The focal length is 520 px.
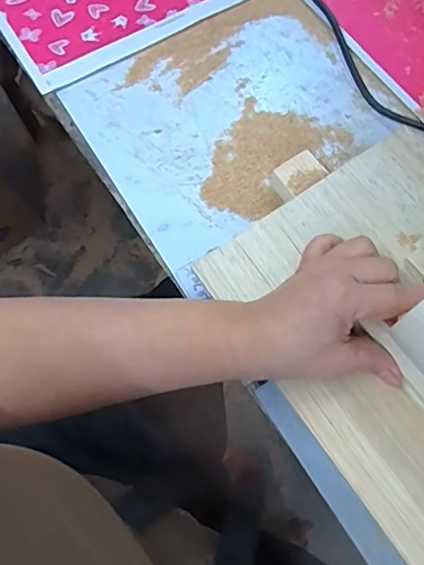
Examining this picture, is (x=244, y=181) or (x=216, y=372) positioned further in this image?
(x=244, y=181)

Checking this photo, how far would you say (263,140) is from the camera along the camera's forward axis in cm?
44.6

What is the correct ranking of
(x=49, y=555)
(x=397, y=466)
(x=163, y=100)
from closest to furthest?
(x=49, y=555) < (x=397, y=466) < (x=163, y=100)

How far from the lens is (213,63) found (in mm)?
476

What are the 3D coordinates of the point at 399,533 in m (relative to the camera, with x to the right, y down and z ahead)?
(0.112, 0.149, 0.318)

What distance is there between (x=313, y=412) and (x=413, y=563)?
100 mm

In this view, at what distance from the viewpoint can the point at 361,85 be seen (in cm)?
46.1

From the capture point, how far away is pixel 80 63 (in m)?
0.475

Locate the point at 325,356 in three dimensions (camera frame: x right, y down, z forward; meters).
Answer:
(0.068, 0.044, 0.312)

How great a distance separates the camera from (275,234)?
0.384 meters

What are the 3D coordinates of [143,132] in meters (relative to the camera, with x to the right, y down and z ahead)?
(-0.059, -0.132, 0.453)

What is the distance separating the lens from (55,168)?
1248 mm

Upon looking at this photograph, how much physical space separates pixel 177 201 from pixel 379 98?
0.209m

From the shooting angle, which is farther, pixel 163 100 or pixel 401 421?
pixel 163 100

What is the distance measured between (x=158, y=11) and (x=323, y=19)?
162 mm

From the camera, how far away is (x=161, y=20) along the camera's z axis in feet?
1.616

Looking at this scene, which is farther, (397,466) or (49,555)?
(397,466)

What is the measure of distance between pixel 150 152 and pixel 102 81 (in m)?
0.088

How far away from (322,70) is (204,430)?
0.345 m

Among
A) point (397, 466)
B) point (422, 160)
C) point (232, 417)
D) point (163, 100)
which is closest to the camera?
point (397, 466)

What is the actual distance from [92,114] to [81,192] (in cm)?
76.4

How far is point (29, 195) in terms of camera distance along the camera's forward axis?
1281 millimetres

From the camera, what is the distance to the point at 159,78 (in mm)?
471
